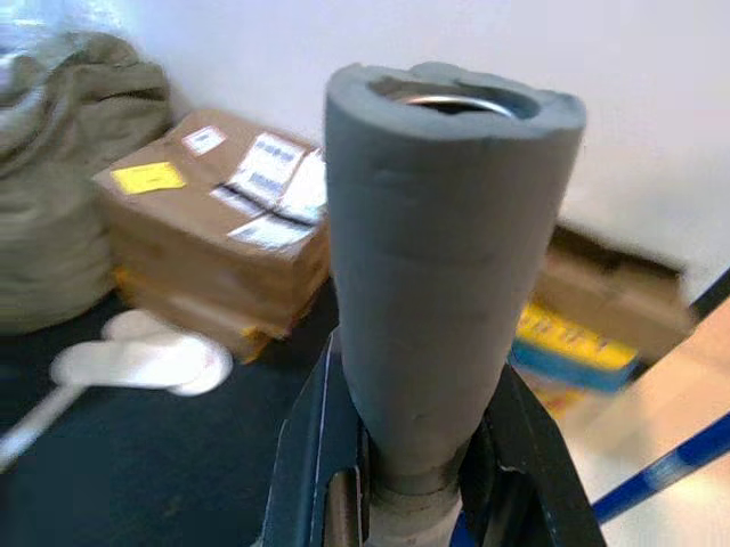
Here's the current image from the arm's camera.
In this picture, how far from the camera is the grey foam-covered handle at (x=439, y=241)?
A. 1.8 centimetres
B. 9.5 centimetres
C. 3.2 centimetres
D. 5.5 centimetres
D.
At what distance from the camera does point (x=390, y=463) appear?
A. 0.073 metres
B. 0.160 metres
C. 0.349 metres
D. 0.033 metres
A.
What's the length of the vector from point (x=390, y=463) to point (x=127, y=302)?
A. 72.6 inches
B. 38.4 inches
B.
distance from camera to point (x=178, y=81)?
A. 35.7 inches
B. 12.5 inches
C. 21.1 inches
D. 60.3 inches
A.
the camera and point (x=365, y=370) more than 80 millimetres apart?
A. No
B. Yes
A.
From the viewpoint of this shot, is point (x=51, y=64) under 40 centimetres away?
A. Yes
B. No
B.
